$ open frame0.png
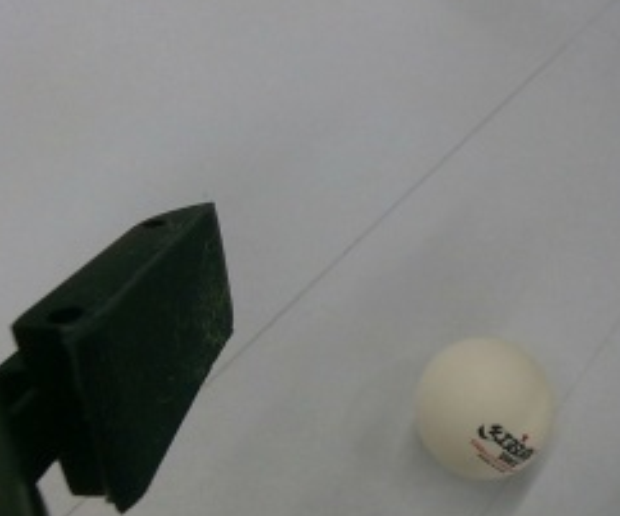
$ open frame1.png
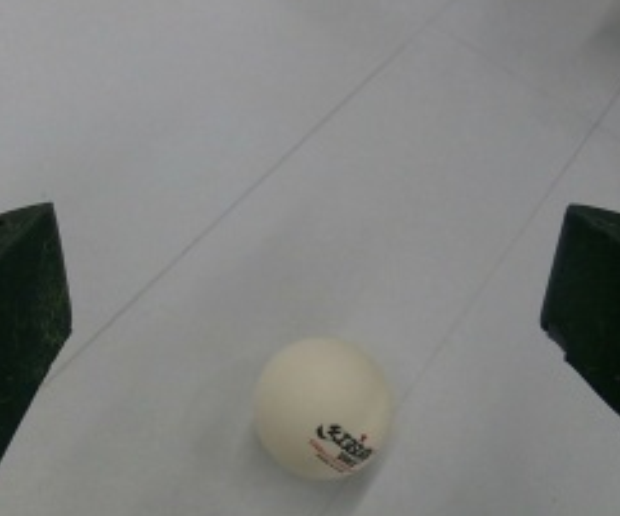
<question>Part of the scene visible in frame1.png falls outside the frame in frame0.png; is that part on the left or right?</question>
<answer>right</answer>
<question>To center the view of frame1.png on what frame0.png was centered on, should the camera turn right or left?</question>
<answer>left</answer>
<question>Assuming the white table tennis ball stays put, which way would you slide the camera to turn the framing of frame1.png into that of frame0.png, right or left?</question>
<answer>left</answer>
